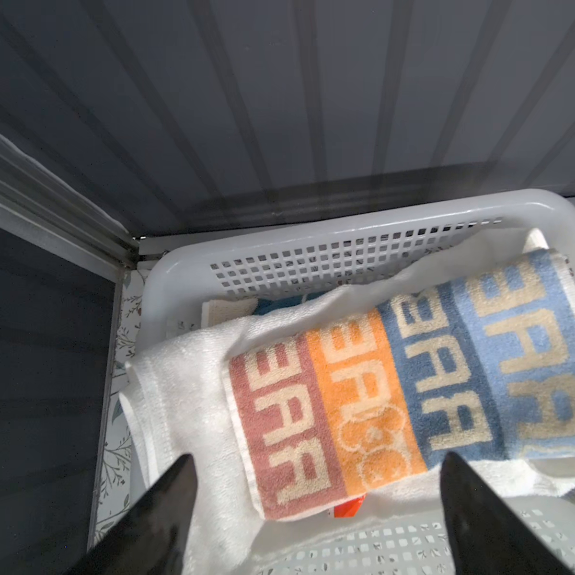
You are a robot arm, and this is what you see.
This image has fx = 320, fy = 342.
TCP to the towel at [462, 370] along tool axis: 0.13 m
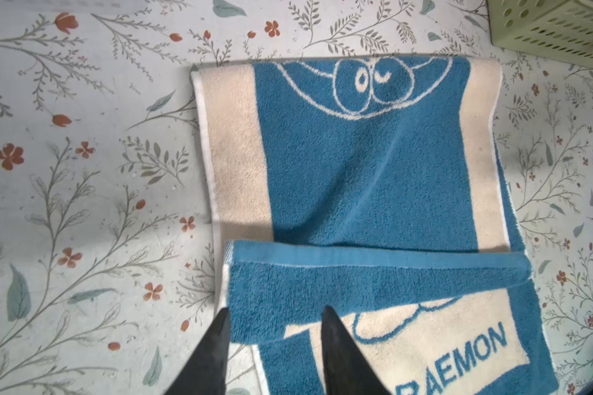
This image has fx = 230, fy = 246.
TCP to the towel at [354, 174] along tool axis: 0.14 m
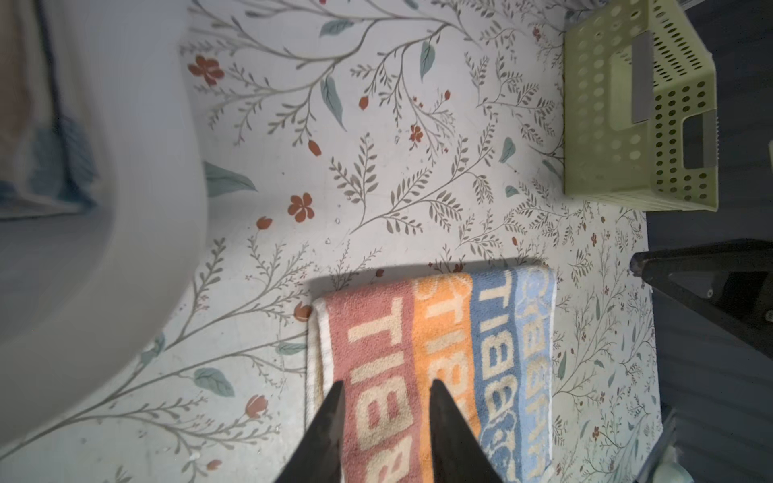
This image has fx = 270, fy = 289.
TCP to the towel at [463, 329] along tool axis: 0.11 m
